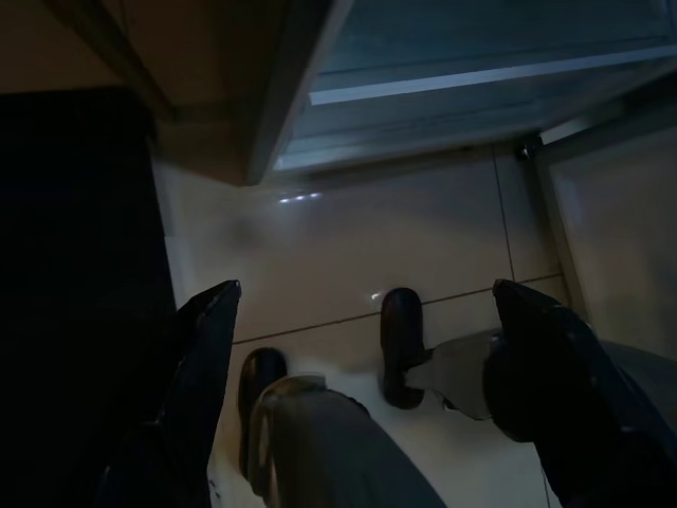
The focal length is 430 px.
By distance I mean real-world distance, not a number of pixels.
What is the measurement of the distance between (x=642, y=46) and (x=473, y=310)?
16.82 inches

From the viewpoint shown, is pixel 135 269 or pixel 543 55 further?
pixel 135 269

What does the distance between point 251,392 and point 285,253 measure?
20.5 centimetres

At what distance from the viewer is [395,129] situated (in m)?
0.59

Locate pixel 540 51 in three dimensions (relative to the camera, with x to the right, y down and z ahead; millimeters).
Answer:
(199, -204, 433)

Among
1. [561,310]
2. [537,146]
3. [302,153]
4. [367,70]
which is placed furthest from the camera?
[537,146]

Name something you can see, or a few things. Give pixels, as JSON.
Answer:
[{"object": "tiled floor", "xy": [350, 232]}]

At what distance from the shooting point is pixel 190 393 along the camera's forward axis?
78mm

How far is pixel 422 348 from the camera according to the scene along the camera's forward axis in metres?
0.68

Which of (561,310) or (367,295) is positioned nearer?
(561,310)

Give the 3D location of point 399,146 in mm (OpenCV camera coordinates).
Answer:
(82, -153, 621)

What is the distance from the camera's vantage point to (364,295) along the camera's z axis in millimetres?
681

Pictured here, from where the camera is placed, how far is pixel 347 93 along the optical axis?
37.4cm

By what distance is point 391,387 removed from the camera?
66.7 centimetres

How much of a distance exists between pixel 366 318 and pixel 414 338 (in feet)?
0.26

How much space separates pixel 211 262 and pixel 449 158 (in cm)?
42.1

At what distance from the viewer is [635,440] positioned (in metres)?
0.07

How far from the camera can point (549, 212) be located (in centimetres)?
71.5
